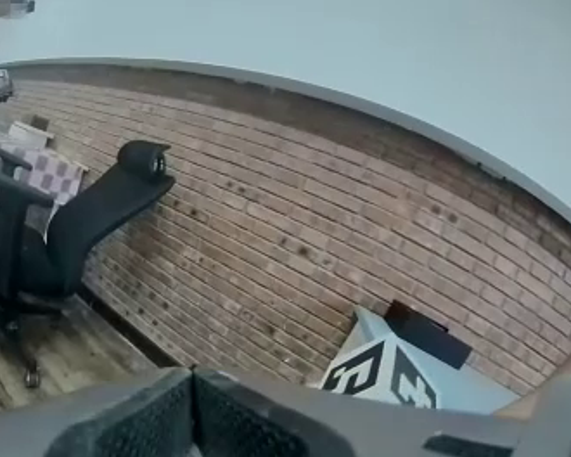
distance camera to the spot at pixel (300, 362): 103.7 cm
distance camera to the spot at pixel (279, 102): 112.6 cm
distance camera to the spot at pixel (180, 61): 106.9 cm
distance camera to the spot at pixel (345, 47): 96.3 cm
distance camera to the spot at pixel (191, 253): 113.4 cm
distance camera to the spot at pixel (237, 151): 113.9 cm
